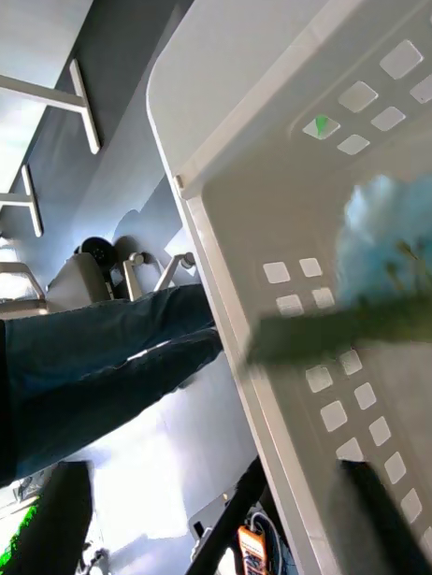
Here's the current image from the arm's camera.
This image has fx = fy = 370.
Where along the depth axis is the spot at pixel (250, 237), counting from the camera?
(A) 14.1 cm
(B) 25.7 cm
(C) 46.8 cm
B
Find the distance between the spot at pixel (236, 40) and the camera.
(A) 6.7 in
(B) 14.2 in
B
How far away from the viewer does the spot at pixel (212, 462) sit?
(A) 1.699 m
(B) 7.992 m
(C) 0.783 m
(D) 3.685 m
A
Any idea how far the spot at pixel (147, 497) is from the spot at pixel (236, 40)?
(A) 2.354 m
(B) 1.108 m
A
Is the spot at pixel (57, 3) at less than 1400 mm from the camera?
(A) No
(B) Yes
A
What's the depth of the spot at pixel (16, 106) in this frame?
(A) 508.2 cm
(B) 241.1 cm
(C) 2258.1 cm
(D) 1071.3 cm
B
